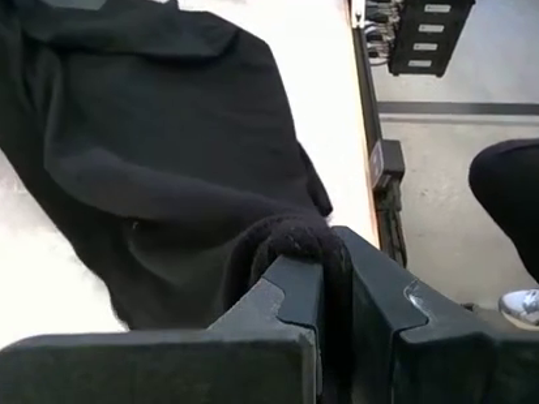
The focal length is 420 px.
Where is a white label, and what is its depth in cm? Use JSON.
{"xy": [424, 28], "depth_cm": 86.0}
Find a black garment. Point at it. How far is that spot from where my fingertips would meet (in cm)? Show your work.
Where the fingertips would meet: pixel (327, 247), depth: about 11.0 cm
Black garment: pixel (125, 91), depth: about 51.7 cm
Forward = object depth - fingertip depth = 51.7 - 11.0 = 40.7 cm
Right of the fingertips: about -20.9 cm
Down from the fingertips: about -11.9 cm
Straight-line distance = sqrt(forward^2 + right^2 + down^2) = sqrt(40.7^2 + (-20.9)^2 + (-11.9)^2) = 47.3 cm
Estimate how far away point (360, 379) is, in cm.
7.7
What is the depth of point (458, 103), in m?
1.940
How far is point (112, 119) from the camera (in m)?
0.496
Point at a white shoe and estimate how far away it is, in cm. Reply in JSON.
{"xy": [533, 310], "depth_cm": 106.1}
